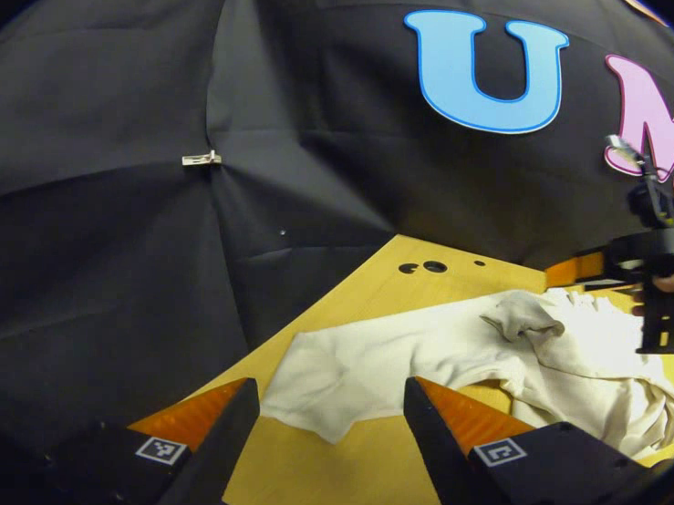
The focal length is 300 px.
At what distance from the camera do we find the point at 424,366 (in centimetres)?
34.3

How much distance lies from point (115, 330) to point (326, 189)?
25.35 inches

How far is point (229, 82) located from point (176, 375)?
2.789ft

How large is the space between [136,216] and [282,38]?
59.2 cm

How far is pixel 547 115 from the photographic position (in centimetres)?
39.2

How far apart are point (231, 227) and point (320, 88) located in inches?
17.30

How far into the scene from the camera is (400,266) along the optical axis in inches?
24.26

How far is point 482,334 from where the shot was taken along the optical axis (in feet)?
1.315

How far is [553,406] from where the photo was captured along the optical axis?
240mm

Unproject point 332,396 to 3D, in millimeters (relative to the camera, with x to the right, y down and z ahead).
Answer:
(-5, 191, 302)

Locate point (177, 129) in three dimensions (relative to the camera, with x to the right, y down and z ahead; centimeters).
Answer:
(-36.0, -31.7, 53.7)

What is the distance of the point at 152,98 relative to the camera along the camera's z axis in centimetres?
46.5

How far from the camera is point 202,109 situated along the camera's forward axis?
565mm

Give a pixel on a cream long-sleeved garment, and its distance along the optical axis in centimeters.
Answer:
[427, 357], 36.1 centimeters

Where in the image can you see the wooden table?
(345, 494)

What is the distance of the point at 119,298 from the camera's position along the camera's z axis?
503 millimetres

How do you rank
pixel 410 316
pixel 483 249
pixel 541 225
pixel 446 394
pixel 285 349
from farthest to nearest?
pixel 483 249, pixel 541 225, pixel 410 316, pixel 285 349, pixel 446 394

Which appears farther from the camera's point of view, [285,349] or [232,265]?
[232,265]

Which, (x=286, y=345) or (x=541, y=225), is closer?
(x=286, y=345)
